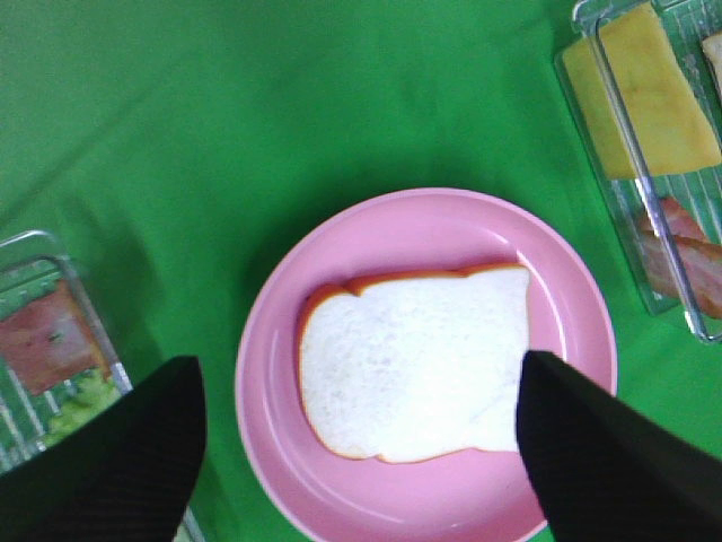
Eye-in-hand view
Seen from the wrist camera, the bread slice at (410, 356) is offset from the fingertips by 0.030 metres right.
In the camera picture, the jaws need to travel toward the plate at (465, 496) by going down.
Counting only the direction the gripper points, the bread slice at (410, 356) is ahead of the jaw tips by 0.155 metres.
Lining my fingers up with the plate takes a sideways move of 0.064 metres right.
The approach-axis offset between the TCP and the plate is 0.152 metres.
